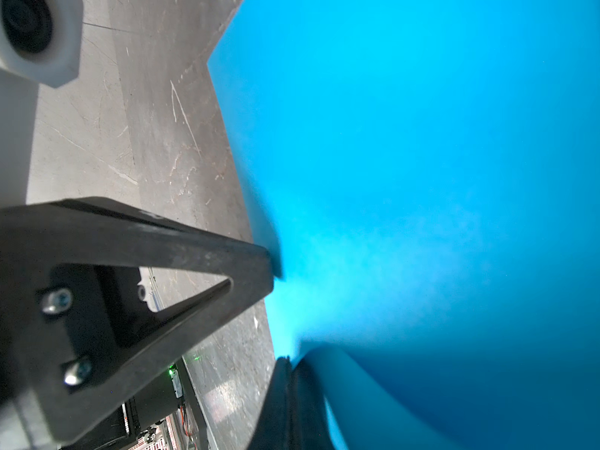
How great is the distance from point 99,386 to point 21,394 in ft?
0.06

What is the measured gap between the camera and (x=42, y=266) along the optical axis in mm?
62

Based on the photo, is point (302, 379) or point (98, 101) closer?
point (302, 379)

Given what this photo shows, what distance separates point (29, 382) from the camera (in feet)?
0.21

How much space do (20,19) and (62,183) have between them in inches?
21.60

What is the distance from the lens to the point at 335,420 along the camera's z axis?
0.230 feet

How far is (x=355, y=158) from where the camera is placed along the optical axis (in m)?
0.06

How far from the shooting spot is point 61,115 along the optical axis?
439 mm

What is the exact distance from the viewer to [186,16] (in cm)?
12.4

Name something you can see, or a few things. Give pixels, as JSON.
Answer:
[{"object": "paper", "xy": [435, 175]}]

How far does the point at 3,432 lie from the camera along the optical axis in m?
0.07

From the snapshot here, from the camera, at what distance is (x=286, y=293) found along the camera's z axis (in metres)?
0.10

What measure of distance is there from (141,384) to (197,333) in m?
0.02

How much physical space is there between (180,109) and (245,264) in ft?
0.42

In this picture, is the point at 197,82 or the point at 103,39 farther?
the point at 103,39

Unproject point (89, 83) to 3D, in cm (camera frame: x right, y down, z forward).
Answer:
(-38.3, -24.0, 44.7)

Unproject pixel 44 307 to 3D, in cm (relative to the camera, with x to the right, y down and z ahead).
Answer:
(-6.8, 2.0, 6.5)

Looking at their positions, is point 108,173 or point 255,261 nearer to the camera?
point 255,261
